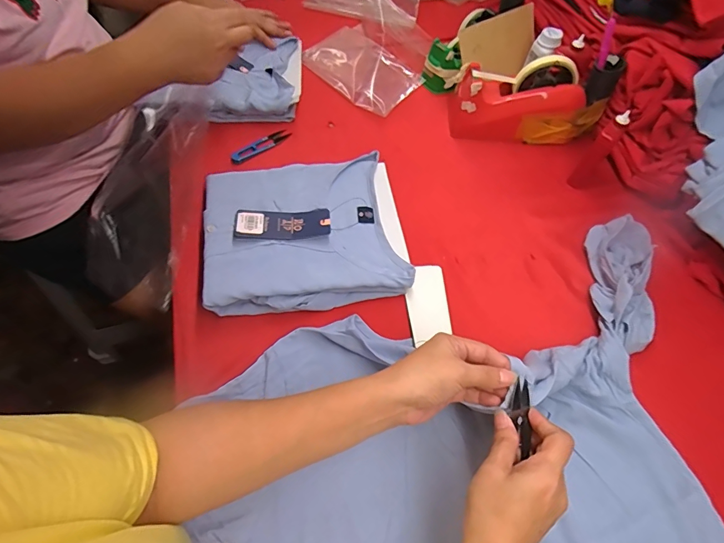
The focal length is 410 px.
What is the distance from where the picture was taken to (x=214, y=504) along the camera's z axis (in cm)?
32.4

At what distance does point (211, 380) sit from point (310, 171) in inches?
12.11

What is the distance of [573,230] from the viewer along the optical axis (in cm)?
58.4

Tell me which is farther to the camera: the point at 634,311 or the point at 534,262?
the point at 534,262

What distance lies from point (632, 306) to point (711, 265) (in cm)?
14.7

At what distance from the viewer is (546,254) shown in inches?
22.17

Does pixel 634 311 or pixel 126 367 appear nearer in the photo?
pixel 634 311

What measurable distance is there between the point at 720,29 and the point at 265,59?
649mm

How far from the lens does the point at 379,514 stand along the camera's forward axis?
40.5 cm

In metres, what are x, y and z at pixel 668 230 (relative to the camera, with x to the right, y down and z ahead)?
(0.426, -0.057, 0.577)

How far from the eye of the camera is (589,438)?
44.7cm

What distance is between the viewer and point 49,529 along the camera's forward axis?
0.641ft

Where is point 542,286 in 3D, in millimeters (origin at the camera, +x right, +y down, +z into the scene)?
(238, 19, 545)

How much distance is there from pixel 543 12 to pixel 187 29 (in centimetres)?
59.8

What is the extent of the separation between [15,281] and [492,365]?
158.6 cm

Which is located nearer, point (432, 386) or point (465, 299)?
point (432, 386)

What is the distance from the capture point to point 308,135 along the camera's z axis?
0.655 meters

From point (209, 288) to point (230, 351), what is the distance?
3.06 inches

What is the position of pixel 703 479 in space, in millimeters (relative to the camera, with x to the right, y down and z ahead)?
(430, 262, 523)

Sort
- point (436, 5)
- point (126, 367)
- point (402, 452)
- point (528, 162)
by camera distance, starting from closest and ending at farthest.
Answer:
point (402, 452), point (528, 162), point (436, 5), point (126, 367)

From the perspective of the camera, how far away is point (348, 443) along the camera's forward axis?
0.347 m

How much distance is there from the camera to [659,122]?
0.556 meters

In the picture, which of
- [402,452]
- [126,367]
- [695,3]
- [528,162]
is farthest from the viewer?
[126,367]
